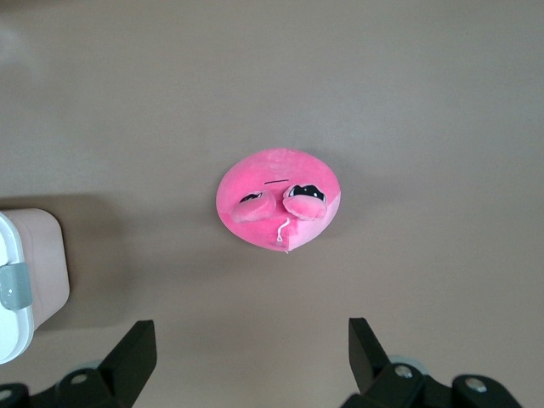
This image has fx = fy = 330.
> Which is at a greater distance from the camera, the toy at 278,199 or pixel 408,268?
Pixel 408,268.
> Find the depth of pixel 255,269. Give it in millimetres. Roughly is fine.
About 601 millimetres.
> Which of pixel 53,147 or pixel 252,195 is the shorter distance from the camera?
Pixel 252,195.
